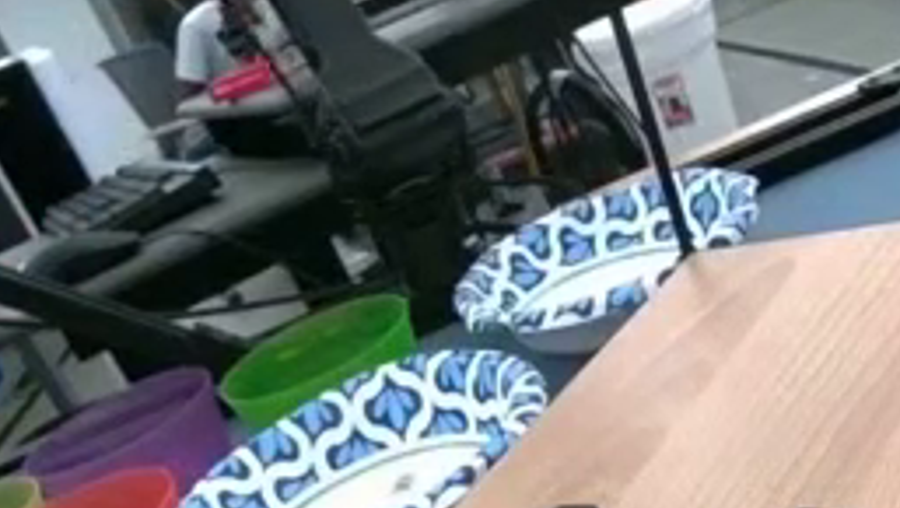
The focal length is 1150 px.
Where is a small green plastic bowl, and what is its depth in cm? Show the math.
Position in the image: (355, 338)
Opposite edges: (229, 400), (407, 309)
Size in pixels = √((407 − 229)² + (400 − 309)²) = 200 px
Physical size ≈ 12.0 cm
Distance = focal length × physical size ÷ size in pixels = 1150 × 12.0 ÷ 200 = 69.0 cm
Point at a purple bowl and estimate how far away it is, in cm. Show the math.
Position in the image: (152, 425)
Opposite edges: (46, 495), (218, 409)
Size in pixels = √((218 − 46)² + (495 − 409)²) = 192 px
Physical size ≈ 11.3 cm
Distance = focal length × physical size ÷ size in pixels = 1150 × 11.3 ÷ 192 = 67.7 cm
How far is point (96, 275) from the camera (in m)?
1.120
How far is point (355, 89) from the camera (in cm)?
74.2
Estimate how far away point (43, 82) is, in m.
1.983
